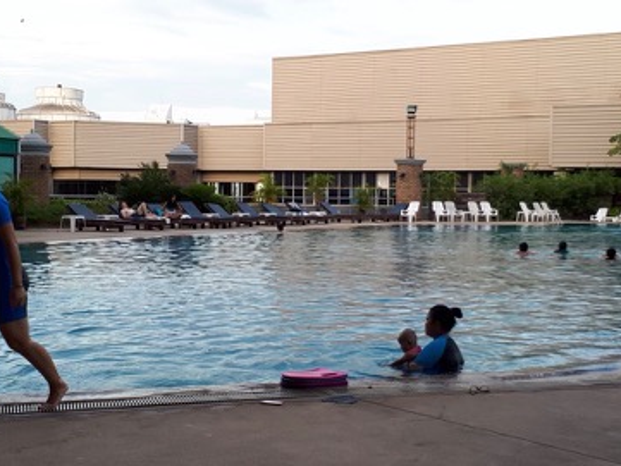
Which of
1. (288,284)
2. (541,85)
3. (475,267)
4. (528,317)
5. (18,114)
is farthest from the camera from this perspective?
(18,114)

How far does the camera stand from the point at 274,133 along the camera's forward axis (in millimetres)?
59563

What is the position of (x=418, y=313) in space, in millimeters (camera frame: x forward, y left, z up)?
(12086, -1205, -899)

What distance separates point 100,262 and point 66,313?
6980 millimetres

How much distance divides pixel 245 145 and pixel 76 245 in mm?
38094

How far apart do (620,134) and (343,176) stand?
52.8 feet

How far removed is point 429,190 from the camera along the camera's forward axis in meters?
45.8

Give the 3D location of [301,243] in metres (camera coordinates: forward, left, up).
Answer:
(25.52, 0.20, -0.24)

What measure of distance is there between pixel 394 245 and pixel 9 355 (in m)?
17.1

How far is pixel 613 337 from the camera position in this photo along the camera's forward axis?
1013 centimetres

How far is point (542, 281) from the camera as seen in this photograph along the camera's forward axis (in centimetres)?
1611

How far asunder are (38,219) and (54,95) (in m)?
47.4

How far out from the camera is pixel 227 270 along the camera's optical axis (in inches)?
684

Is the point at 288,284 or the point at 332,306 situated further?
the point at 288,284

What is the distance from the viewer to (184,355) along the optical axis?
30.5 ft

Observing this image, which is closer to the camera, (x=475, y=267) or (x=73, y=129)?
(x=475, y=267)

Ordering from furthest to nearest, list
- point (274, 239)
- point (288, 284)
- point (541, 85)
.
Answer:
point (541, 85) → point (274, 239) → point (288, 284)

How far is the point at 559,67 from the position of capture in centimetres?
5318

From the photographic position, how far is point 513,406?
5.83 meters

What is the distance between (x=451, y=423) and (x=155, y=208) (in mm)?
27138

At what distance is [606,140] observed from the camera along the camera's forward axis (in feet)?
162

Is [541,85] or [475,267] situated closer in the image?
[475,267]

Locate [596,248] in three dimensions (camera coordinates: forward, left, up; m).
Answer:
(24.54, -6.46, -0.35)
